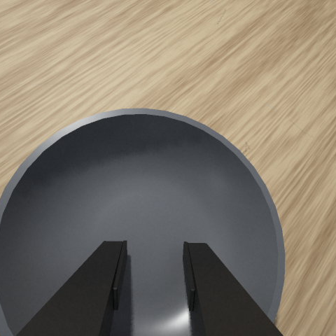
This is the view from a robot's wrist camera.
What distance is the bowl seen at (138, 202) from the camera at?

Estimated at 0.126 m.

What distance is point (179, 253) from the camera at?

Estimated at 0.121 m.

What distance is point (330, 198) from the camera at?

Estimated at 0.151 m.

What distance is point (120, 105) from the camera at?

Estimated at 0.146 m.

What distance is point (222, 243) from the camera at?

Estimated at 0.124 m.

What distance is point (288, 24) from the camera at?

Estimated at 0.195 m.

